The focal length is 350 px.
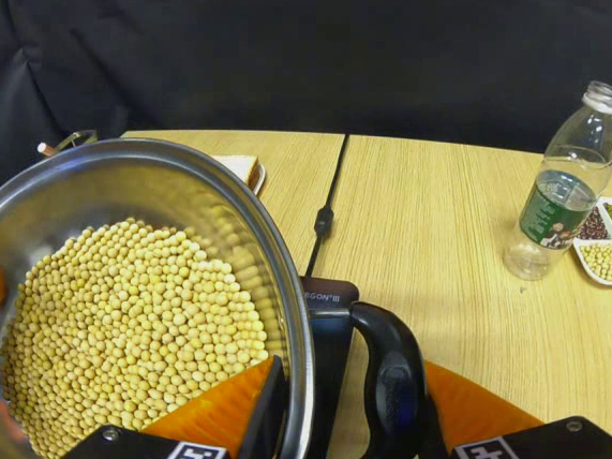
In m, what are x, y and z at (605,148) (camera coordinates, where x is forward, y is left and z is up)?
(0.179, -0.212, 0.068)

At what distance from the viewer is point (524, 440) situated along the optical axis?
61 mm

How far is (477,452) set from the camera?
0.06 metres

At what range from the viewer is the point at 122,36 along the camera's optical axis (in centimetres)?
54.0

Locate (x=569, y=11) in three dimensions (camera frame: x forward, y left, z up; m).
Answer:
(0.299, -0.366, 0.358)

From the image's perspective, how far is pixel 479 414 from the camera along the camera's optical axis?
0.09 m

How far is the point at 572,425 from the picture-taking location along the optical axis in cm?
6.0

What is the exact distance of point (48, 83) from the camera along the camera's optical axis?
23.49 inches

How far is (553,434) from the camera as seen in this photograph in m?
0.06

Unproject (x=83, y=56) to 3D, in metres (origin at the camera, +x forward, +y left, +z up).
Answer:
(0.563, 0.488, 0.425)

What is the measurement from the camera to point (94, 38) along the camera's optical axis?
0.53m

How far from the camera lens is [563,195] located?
22.1cm
